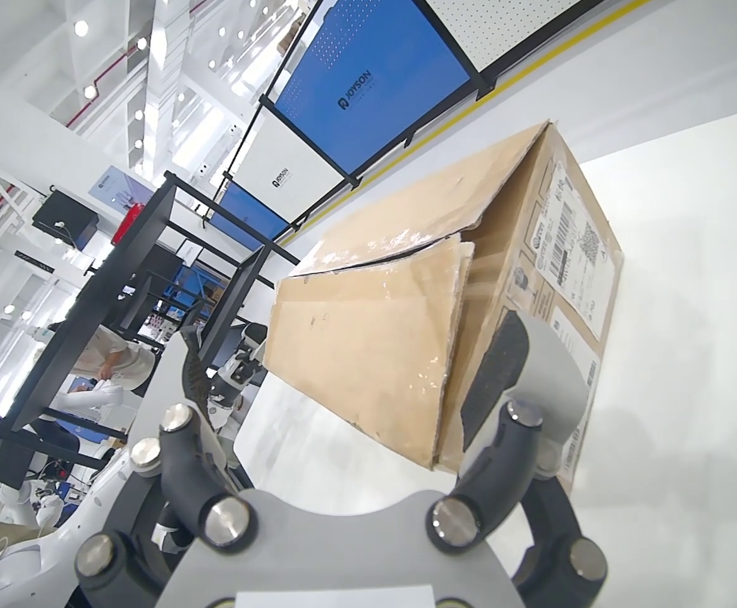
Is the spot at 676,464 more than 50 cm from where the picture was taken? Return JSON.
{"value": false}

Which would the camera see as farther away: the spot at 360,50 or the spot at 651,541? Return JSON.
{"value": "spot at 360,50"}

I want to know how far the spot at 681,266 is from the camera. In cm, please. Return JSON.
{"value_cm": 25.1}

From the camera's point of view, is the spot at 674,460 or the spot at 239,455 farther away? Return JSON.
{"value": "spot at 239,455"}

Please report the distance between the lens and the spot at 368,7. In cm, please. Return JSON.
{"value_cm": 178.3}

